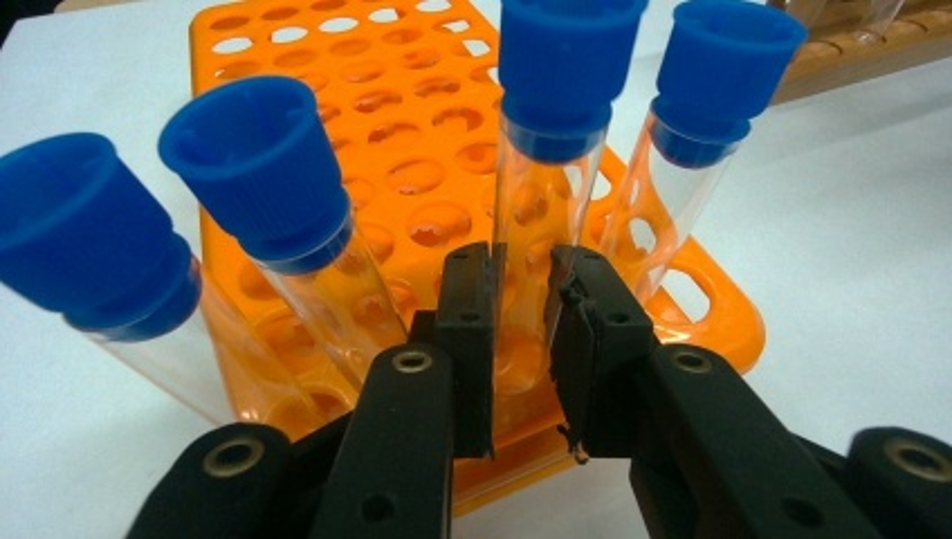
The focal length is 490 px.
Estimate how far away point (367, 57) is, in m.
0.20
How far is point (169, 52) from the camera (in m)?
0.30
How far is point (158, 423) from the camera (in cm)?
15.2
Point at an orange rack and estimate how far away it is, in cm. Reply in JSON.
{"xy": [391, 59], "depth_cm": 19.4}
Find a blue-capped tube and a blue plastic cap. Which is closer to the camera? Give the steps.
Blue-capped tube: pixel (679, 162), depth ≈ 7.0 cm
Blue plastic cap: pixel (245, 149), depth ≈ 4.7 cm
Compare the depths: 4.7 < 7.0
Answer: blue plastic cap
